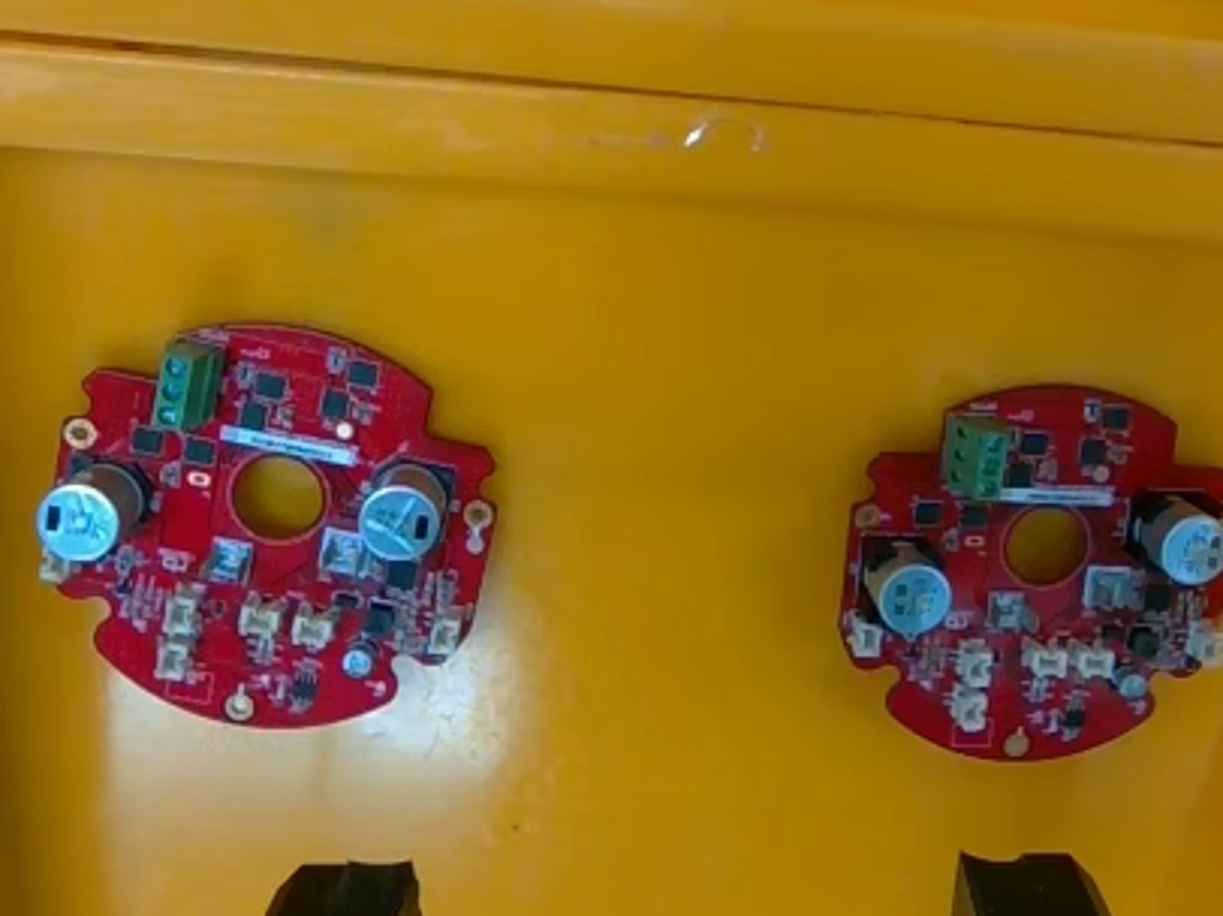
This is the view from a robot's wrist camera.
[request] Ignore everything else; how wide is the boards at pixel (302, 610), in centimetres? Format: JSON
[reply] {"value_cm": 9.3}
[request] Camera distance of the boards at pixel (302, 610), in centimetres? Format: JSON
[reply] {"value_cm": 25.7}
